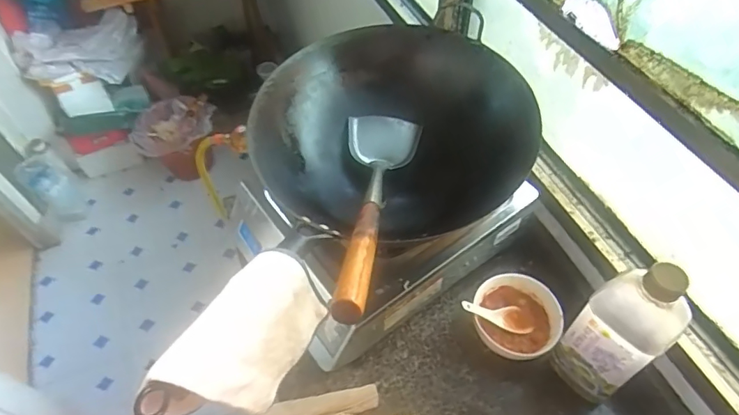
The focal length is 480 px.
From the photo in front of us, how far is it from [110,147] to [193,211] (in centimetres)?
36.5

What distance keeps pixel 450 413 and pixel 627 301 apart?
0.255m

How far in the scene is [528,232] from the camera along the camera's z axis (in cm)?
71.8

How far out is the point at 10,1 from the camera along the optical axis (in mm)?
1384

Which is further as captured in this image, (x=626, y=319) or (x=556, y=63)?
(x=556, y=63)

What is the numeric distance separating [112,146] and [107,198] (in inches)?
7.42

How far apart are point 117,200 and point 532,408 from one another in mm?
1605

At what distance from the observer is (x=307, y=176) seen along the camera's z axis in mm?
628

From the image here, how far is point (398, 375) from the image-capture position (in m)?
0.641

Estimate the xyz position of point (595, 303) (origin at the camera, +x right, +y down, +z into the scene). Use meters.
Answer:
(0.268, 0.113, 0.566)

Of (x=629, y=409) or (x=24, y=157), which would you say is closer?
(x=629, y=409)

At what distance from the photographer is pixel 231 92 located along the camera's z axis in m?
1.809

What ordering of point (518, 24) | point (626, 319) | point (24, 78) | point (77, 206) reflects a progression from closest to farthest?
point (626, 319) → point (518, 24) → point (24, 78) → point (77, 206)

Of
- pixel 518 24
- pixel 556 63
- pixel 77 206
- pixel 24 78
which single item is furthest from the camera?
pixel 77 206

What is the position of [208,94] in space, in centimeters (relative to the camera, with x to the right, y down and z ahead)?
(-60.2, -42.3, 178.4)

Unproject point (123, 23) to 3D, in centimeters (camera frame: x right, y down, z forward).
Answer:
(-85.9, -64.2, 166.6)

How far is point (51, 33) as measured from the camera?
5.075 feet

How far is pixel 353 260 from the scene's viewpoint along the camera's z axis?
1.348ft

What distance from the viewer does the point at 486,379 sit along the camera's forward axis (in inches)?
24.86

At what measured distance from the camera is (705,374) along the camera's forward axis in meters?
0.518

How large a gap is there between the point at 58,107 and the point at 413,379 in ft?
5.116

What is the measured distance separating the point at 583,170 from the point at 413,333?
0.327 m

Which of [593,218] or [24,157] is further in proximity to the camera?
[24,157]
